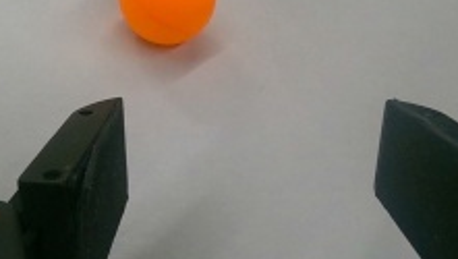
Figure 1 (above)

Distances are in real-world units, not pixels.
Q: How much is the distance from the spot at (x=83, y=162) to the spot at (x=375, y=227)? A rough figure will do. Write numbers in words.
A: twelve centimetres
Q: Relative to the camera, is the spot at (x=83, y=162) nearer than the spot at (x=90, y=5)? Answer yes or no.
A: yes
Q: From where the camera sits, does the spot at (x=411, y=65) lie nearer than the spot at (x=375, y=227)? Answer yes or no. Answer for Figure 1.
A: no
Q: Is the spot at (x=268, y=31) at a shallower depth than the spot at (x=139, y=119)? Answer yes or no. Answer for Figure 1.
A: no
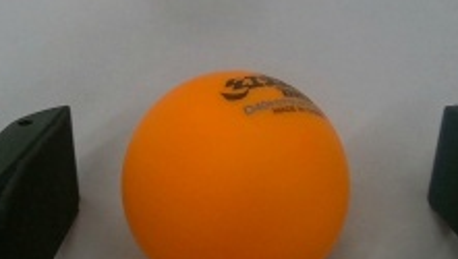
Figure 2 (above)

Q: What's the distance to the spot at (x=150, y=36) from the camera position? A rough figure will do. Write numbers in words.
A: twelve centimetres
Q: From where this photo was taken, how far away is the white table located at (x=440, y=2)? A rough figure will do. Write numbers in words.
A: thirteen centimetres
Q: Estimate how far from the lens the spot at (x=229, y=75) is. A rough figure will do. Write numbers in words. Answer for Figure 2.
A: seven centimetres
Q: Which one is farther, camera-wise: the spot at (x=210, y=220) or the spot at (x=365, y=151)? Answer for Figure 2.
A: the spot at (x=365, y=151)
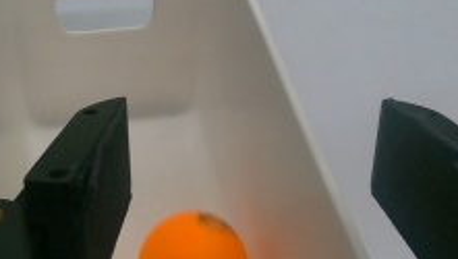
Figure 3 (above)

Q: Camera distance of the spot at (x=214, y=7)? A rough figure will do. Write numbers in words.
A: nineteen centimetres
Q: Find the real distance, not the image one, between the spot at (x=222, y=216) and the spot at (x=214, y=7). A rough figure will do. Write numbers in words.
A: ten centimetres
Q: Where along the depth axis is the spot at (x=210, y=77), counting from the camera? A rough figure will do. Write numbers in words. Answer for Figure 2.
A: seven centimetres
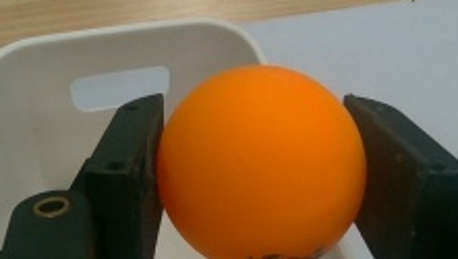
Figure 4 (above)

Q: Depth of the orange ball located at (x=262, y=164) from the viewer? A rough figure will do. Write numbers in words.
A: eight centimetres
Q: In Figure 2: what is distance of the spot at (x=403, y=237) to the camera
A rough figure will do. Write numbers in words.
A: ten centimetres
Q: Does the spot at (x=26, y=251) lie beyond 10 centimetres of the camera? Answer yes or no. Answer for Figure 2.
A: no
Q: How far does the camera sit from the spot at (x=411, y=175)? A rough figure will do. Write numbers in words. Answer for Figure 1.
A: nine centimetres
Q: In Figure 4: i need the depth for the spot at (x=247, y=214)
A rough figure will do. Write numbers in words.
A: eight centimetres
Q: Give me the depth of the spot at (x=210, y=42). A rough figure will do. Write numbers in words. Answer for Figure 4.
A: eighteen centimetres
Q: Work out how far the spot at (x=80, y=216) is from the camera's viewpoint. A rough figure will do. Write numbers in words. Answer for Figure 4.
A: seven centimetres
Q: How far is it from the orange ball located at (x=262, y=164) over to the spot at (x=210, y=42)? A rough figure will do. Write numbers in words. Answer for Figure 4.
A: ten centimetres
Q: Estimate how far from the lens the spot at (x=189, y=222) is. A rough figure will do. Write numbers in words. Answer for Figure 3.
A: seventeen centimetres
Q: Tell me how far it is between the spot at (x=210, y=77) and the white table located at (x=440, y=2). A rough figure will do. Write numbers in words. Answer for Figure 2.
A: nine centimetres
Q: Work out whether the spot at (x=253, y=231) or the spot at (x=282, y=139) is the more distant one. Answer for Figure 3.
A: the spot at (x=253, y=231)
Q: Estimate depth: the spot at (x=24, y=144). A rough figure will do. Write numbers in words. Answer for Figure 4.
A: eighteen centimetres
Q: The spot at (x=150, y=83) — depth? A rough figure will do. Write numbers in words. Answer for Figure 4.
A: twenty-seven centimetres
